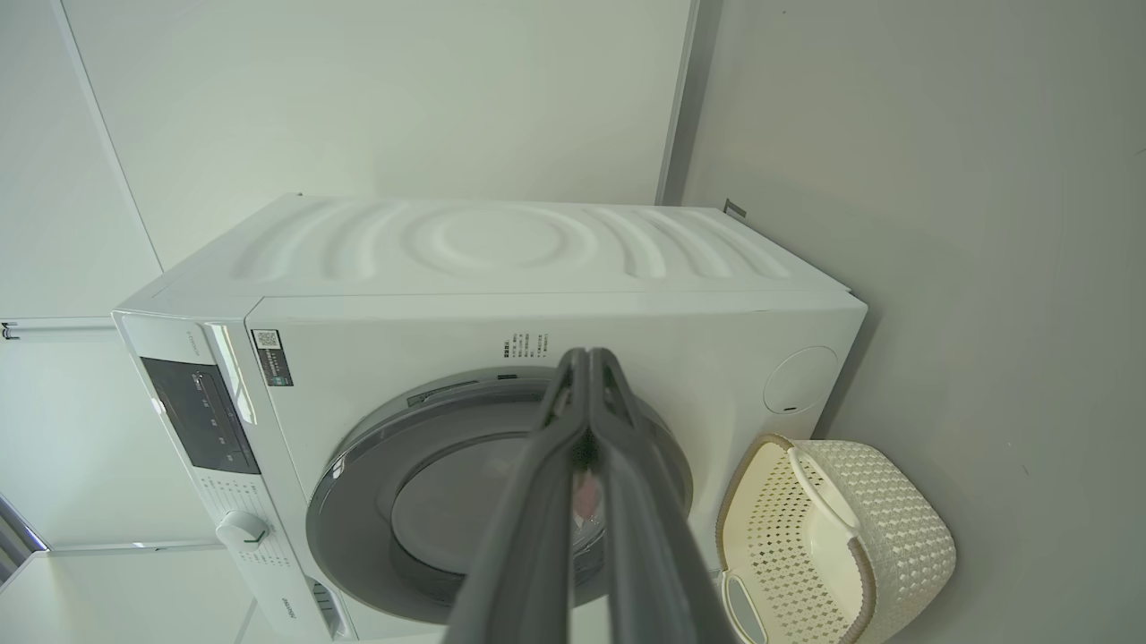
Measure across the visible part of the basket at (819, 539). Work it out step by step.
Real size ≈ 28.1 cm
Edge pixels: (717, 539), (953, 539)
Apparent size = 953 - 717 = 236 px
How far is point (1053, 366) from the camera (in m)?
0.349
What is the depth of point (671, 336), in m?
0.467
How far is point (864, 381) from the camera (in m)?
0.542
